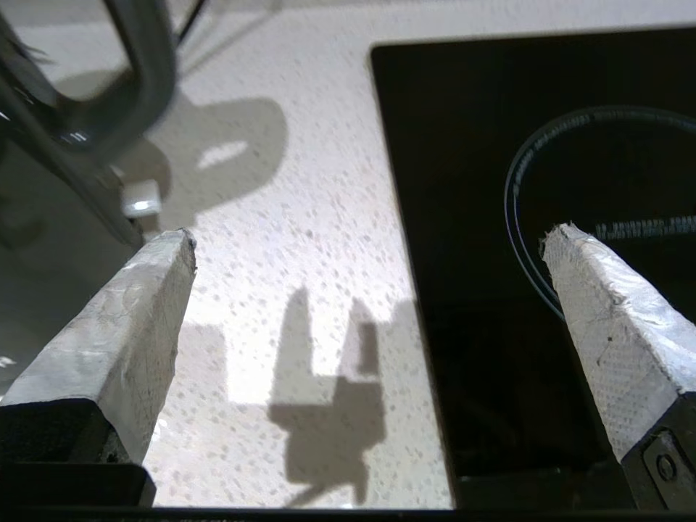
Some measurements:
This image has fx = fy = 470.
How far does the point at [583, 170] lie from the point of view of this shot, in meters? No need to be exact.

0.30 meters

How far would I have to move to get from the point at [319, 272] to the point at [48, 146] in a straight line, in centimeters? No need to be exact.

14 centimeters

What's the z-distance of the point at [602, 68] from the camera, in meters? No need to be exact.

0.34 meters

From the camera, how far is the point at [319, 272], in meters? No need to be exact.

0.26 meters

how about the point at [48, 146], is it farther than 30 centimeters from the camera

Nope

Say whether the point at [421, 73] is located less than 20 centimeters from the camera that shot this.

Nope

